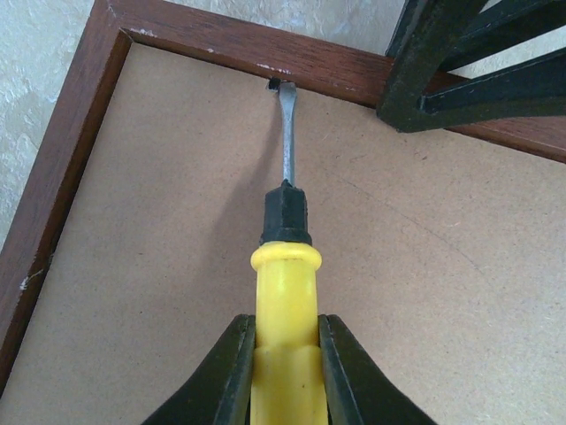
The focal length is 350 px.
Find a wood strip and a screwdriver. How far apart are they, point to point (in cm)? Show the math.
Wood strip: at (101, 53), depth ≈ 13.5 cm
Screwdriver: at (287, 258), depth ≈ 8.9 cm
Difference in the image plane ≈ 10.5 cm
Depth difference = 13.5 − 8.9 = 4.6 cm
Straight-line distance = √(difference in the image plane² + depth difference²) = √(10.5² + 4.6²) = 11.5 cm
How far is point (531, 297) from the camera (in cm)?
11.3
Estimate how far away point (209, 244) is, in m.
0.13
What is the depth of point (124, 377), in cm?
13.1
